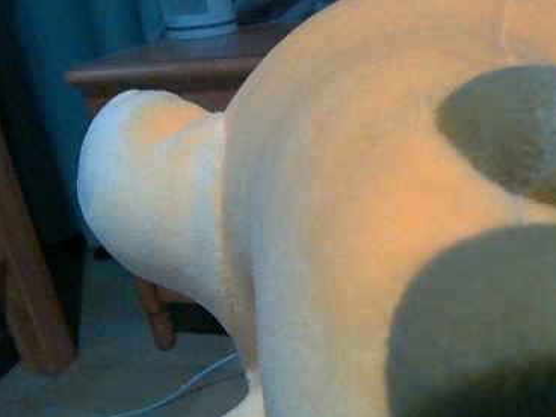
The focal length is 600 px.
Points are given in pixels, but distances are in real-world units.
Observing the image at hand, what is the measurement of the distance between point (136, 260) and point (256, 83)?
5.0cm

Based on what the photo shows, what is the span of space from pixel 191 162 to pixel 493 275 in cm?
8.5

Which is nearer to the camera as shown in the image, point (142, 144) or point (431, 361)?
point (431, 361)

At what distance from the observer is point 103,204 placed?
144mm

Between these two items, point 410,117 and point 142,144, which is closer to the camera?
point 410,117

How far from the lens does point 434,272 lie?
0.192 feet

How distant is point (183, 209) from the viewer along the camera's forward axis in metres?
0.128

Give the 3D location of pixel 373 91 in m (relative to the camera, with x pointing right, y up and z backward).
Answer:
(0.013, 0.015, -0.078)

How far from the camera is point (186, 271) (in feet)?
0.427

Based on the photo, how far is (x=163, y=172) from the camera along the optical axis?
134mm

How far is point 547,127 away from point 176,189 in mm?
86

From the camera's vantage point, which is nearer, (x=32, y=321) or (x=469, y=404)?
(x=469, y=404)

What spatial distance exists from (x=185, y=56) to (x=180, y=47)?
74 mm

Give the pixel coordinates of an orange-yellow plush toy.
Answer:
(375, 292)

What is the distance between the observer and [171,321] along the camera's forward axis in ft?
3.537

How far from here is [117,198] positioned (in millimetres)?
141

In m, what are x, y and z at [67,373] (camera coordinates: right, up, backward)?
(-0.360, -0.286, -1.083)

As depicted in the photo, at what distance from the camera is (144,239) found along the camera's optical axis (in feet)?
0.447
